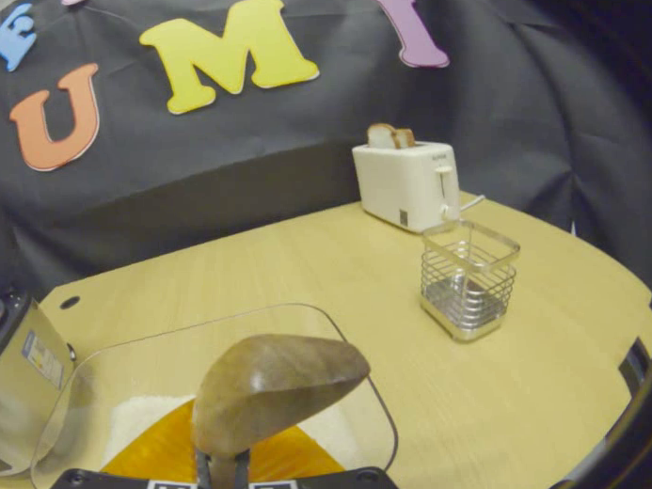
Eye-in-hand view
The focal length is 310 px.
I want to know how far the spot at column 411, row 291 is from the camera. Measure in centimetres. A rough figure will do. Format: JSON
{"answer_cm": 41}
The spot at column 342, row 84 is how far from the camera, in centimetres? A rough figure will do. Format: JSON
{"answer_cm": 62}
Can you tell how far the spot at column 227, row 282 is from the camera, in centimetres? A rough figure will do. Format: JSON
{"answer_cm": 49}
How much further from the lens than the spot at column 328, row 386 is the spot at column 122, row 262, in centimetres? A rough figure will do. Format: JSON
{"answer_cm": 61}
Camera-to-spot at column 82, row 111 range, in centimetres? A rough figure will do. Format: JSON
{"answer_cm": 52}
